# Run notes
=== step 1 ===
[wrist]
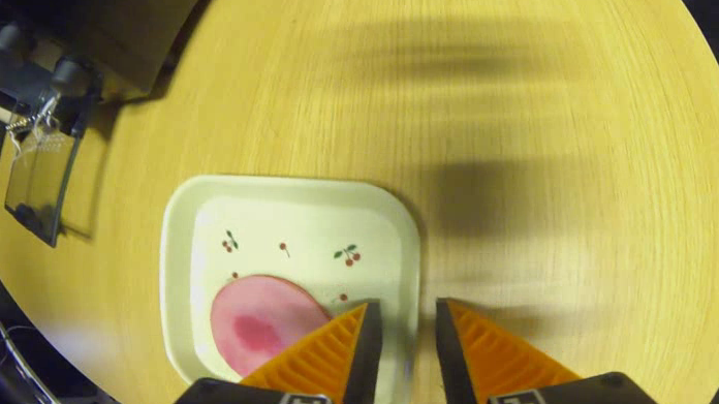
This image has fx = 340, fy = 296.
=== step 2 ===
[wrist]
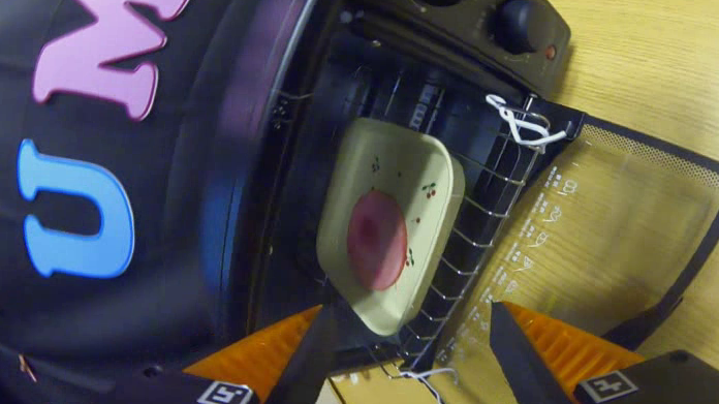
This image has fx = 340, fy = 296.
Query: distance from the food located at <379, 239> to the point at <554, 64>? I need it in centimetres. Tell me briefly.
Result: Looks like 18.2 centimetres.
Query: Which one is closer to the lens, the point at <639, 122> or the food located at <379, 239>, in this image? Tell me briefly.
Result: The nearer one is the point at <639, 122>.
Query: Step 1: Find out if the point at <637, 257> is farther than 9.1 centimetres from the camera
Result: yes
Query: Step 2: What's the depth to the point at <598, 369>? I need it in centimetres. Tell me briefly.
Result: Around 7.4 centimetres.
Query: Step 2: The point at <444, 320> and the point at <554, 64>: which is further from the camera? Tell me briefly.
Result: It's the point at <444, 320>.
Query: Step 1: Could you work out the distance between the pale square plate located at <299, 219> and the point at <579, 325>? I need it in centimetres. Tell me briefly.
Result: 15.2 centimetres or so.
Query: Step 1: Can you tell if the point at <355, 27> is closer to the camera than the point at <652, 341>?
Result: no
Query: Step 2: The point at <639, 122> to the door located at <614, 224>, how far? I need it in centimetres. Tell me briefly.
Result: Looks like 7.6 centimetres.
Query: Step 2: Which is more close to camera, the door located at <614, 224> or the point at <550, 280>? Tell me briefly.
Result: Should be the door located at <614, 224>.
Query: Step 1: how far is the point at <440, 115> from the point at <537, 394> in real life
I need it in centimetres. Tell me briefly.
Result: I'd say 14.7 centimetres.
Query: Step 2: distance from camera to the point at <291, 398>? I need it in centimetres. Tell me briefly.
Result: 8.7 centimetres from the camera.
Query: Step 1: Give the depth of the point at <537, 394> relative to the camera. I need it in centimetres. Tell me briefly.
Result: 6.3 centimetres.
